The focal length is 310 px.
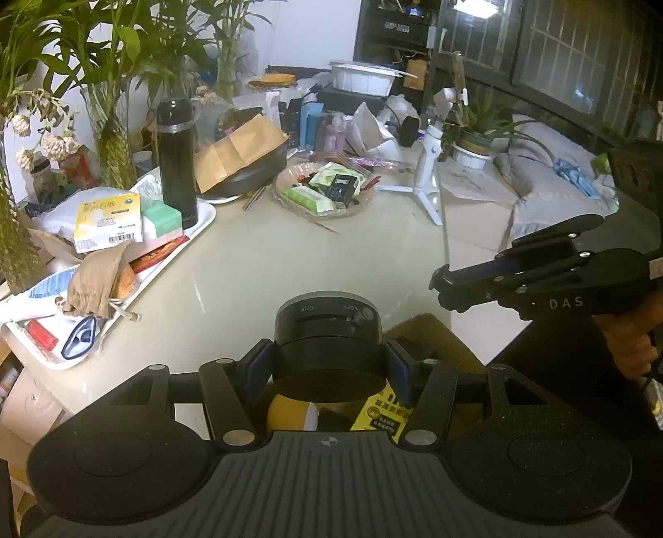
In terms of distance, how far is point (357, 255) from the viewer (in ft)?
1.759

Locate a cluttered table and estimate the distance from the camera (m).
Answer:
(257, 265), 0.484 m

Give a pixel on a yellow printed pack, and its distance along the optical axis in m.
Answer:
[385,414], 0.265 m

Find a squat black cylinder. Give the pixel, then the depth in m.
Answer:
[328,335], 0.126 m

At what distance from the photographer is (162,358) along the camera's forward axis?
13.09 inches

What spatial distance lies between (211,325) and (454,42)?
7.895ft

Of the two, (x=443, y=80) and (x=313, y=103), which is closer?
(x=313, y=103)

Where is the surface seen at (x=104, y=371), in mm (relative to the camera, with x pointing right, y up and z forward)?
(-281, -120, 297)

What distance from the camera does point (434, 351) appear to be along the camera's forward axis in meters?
0.324

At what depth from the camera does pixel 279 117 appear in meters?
0.792

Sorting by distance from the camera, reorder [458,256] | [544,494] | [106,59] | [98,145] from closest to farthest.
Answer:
[544,494]
[106,59]
[98,145]
[458,256]

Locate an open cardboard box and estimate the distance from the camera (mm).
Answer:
(431, 335), 337 mm

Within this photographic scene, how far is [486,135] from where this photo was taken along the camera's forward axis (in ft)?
4.923

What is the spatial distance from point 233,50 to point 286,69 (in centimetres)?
72.8

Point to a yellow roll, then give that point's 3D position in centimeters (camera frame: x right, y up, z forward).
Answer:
(290,414), at (-3.1, -11.3, 23.3)

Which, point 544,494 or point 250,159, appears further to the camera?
point 250,159

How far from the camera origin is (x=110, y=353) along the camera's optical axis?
317 mm

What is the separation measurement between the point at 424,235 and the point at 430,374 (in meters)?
0.562

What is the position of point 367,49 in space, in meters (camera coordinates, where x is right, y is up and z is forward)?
(0.190, 1.114, 1.211)

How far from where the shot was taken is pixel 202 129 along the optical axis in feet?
2.363

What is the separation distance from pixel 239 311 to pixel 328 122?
0.644 m

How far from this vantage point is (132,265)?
42.4 centimetres
